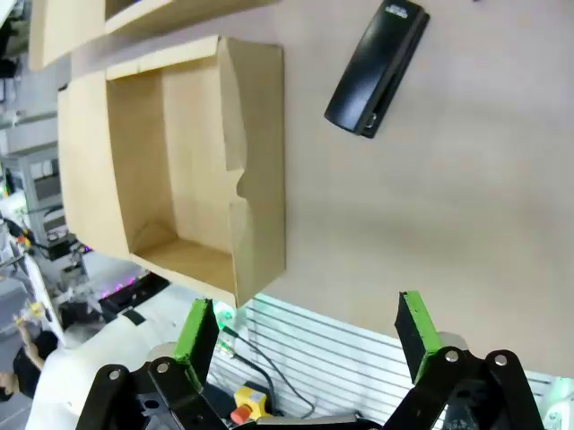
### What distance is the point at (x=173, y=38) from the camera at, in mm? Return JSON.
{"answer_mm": 361}

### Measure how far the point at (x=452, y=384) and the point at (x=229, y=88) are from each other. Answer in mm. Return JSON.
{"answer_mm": 246}

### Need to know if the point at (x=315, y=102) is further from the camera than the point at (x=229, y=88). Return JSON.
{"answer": true}

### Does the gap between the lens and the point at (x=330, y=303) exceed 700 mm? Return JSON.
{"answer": false}

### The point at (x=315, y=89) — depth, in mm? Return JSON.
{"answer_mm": 289}

